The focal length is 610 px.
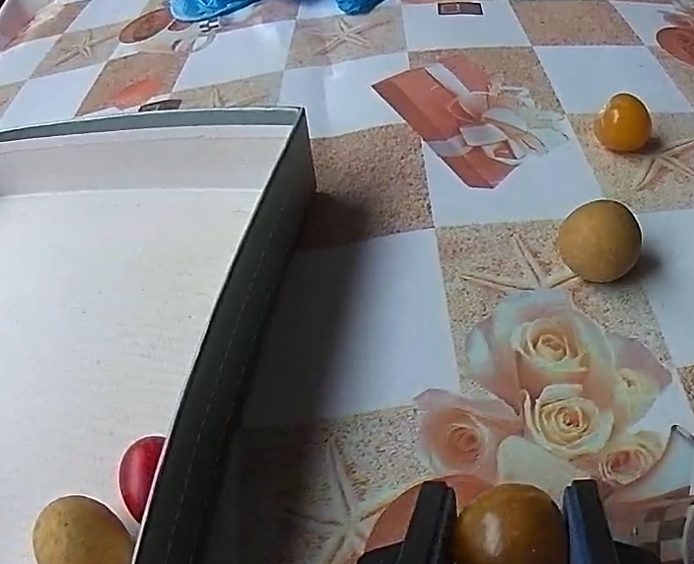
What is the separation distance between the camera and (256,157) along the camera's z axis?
222 mm

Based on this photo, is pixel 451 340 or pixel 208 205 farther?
pixel 208 205

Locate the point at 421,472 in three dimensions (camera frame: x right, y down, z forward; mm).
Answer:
(18, 48, 149)

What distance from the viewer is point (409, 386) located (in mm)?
167

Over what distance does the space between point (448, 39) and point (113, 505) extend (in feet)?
0.860

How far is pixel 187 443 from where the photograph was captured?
0.442 feet

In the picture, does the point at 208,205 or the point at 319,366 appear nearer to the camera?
the point at 319,366

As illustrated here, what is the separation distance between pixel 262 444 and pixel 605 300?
0.365 ft

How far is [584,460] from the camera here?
0.143m

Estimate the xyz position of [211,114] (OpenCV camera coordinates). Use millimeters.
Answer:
(-52, -61, 216)

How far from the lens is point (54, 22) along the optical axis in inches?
16.74

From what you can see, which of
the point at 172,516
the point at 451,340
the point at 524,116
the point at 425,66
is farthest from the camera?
the point at 425,66

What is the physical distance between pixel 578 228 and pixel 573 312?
26mm

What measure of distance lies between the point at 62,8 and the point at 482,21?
359 mm

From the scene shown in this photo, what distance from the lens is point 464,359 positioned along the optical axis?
169 mm

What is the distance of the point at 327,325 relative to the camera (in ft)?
0.609

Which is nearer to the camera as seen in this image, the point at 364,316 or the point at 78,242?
the point at 364,316

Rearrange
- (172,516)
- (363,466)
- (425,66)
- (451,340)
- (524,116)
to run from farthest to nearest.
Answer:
1. (425,66)
2. (524,116)
3. (451,340)
4. (363,466)
5. (172,516)

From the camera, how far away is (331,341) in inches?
7.15

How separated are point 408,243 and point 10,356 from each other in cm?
15.0

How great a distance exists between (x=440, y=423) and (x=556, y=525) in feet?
0.190

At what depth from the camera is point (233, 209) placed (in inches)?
8.90

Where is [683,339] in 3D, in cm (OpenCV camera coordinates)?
(10.0, 1.6, 16.1)
